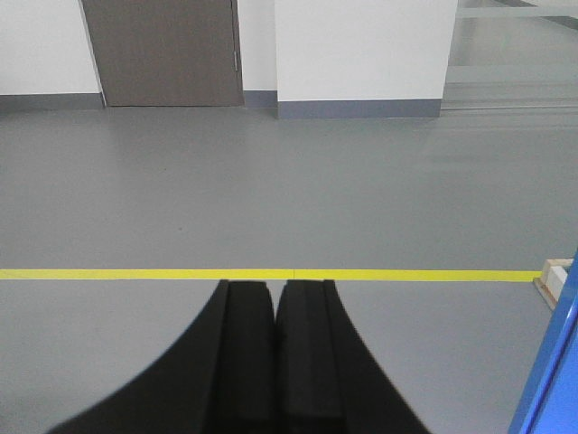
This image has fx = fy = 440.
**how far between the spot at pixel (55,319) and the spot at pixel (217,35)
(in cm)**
Approx. 196.2 cm

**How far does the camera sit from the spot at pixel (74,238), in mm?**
Approx. 1706 mm

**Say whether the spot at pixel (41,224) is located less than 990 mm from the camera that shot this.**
No

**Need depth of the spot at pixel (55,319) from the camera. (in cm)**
Approx. 133.4 cm

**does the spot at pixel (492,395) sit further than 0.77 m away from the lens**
Yes

